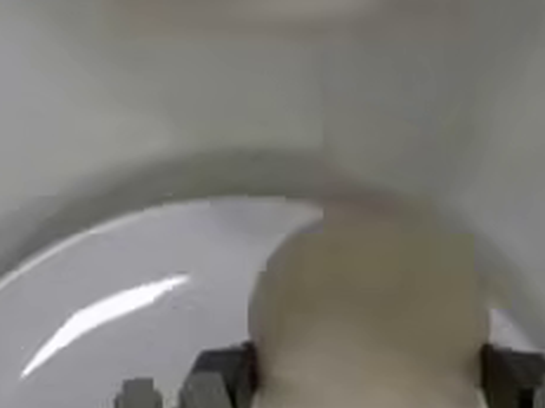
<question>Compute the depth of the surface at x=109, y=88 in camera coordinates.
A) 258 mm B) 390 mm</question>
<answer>B)</answer>
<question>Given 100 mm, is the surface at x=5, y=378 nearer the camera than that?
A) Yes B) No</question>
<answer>B)</answer>
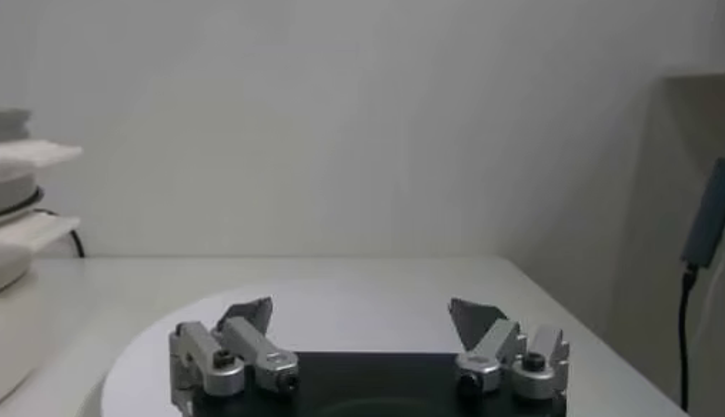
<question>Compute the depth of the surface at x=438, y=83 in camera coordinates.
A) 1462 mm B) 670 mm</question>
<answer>B)</answer>
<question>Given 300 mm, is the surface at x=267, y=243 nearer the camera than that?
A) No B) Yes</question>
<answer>A)</answer>
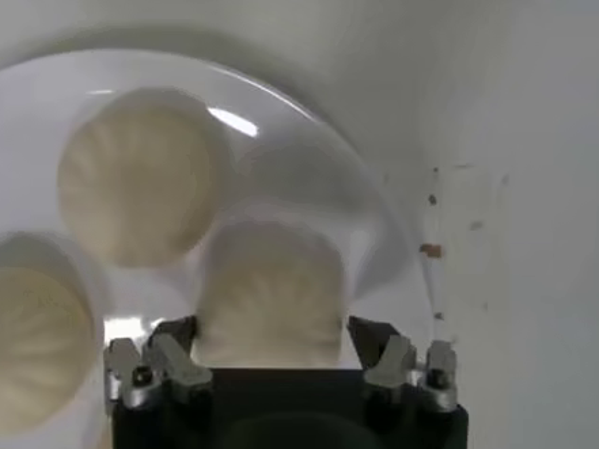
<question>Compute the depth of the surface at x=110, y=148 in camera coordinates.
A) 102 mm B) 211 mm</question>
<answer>B)</answer>
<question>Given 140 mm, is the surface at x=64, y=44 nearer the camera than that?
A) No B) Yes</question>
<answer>A)</answer>
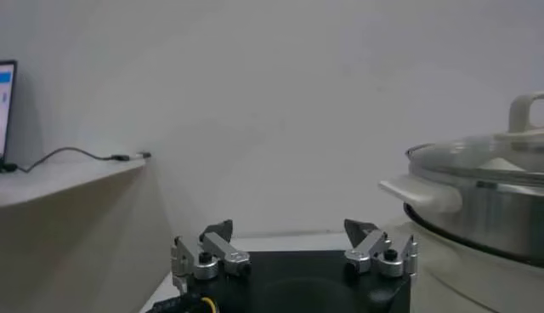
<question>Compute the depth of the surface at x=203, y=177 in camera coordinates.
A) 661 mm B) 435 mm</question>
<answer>A)</answer>
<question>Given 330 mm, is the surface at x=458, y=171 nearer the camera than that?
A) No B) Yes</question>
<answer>B)</answer>
